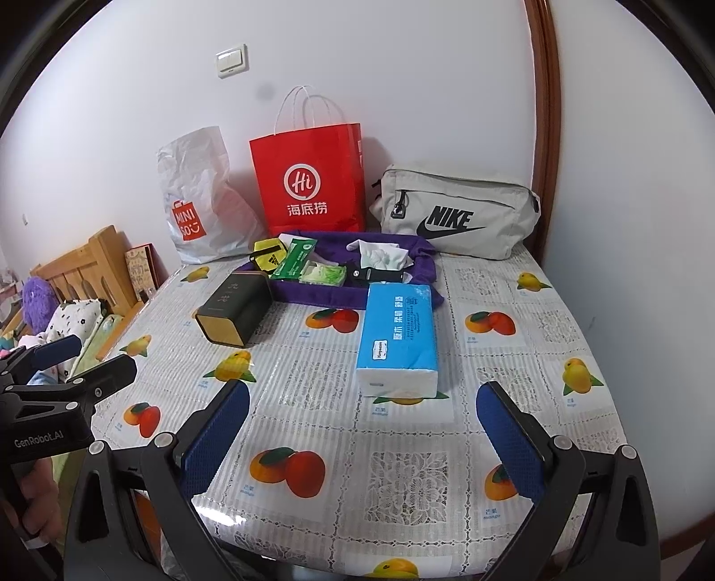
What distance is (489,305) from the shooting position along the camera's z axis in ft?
1.395

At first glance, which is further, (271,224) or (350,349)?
(271,224)

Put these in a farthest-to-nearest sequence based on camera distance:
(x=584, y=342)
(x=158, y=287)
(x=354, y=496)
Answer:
(x=158, y=287), (x=584, y=342), (x=354, y=496)

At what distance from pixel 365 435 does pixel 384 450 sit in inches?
1.08

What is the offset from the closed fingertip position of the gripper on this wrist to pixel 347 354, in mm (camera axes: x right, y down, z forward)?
(-22, 33, 243)

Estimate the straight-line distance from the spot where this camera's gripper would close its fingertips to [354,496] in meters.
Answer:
0.173

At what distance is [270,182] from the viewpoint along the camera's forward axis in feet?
1.821

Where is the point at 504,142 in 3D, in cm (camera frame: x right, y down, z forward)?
(37.0, -42.4, 56.1)

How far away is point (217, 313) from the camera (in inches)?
14.11

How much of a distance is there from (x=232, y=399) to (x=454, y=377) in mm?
289

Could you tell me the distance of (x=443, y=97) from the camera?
1.678 ft

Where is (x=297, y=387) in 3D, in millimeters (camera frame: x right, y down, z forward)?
(-83, 105, 330)

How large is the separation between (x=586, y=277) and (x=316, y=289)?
1.955 ft

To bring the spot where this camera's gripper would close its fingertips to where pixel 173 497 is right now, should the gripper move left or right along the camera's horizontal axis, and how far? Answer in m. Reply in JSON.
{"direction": "left", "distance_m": 0.047}

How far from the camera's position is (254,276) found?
43.1 cm

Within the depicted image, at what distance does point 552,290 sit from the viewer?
448mm

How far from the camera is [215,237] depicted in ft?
1.835

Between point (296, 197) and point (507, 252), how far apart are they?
48.0 centimetres

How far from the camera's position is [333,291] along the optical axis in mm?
434

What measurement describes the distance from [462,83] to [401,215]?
39.7 centimetres

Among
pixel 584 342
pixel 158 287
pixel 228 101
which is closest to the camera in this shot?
pixel 584 342

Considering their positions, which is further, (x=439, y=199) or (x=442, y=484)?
(x=439, y=199)

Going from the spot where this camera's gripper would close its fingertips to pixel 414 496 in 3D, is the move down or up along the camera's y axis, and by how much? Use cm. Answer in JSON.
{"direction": "down", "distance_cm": 14.7}

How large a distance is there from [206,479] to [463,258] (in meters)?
0.575

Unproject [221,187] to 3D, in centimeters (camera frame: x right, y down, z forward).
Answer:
(-31.9, -26.3, 52.1)

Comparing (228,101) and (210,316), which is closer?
(210,316)

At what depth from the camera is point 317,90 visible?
51.7 cm
